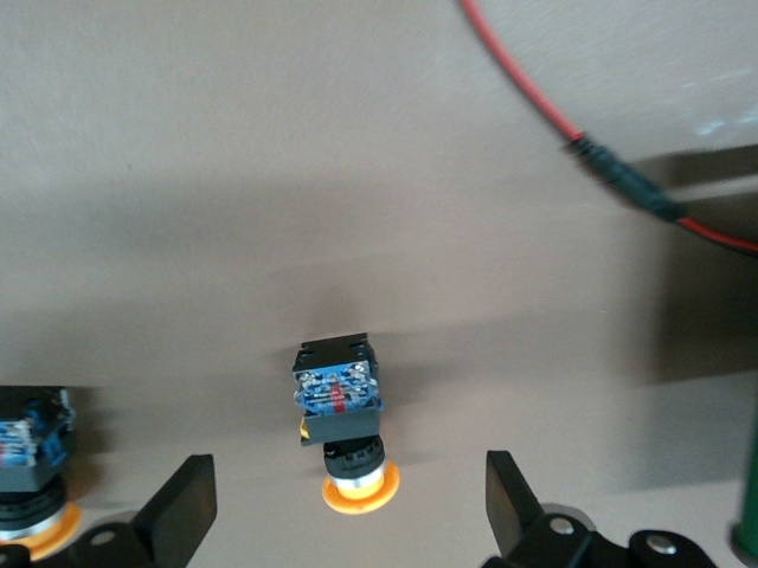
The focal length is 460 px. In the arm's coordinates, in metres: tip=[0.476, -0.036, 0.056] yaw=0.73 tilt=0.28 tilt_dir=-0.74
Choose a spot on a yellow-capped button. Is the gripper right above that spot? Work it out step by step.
Yellow-capped button: at (341, 408)
Spot straight below the gripper: (356, 397)
Gap right in the picture: about -0.007 m
Gap up in the picture: about -0.005 m
Picture right, in the arm's axes = (cos(yaw), sin(yaw)) = (cos(0.73), sin(0.73)) = (0.745, 0.667)
Picture up, in the arm's axes = (-sin(yaw), cos(yaw)) = (-0.667, 0.745)
Move = gap right * picture right + gap up * picture up = -0.007 * (0.745, 0.667) + (-0.005) * (-0.667, 0.745) = (-0.002, -0.008) m
Target = tip + move = (0.476, -0.036) + (-0.002, -0.008) = (0.474, -0.044) m
Length of the move = sqrt((-0.002)^2 + (-0.008)^2) = 0.008 m
Lined up (within 0.02 m)? 0.008 < 0.02, so yes
